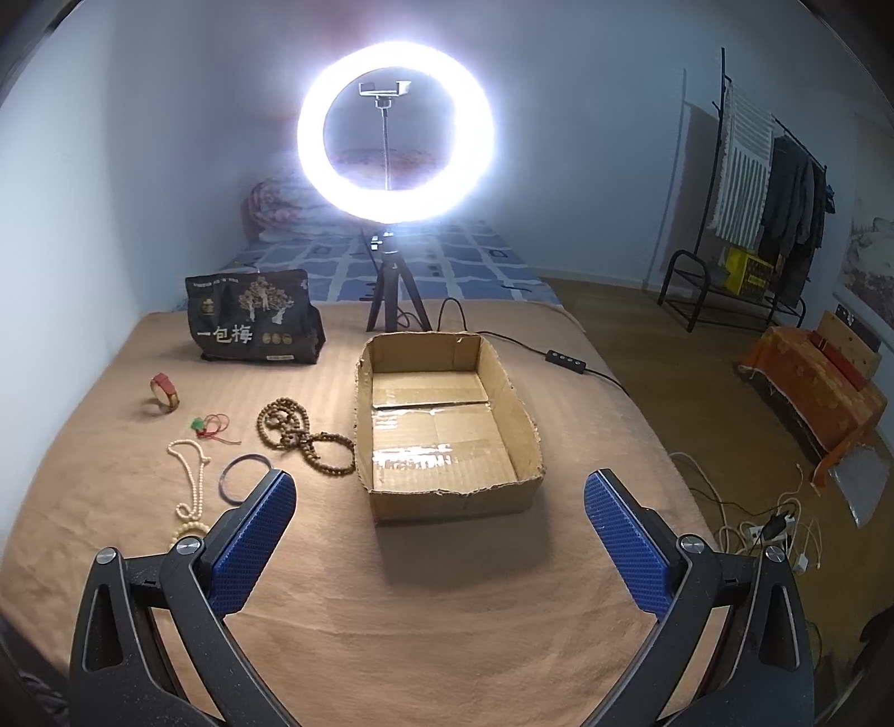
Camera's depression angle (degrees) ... 34
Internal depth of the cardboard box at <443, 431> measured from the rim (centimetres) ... 5.7
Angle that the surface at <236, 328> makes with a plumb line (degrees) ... 19
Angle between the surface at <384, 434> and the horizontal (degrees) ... 1
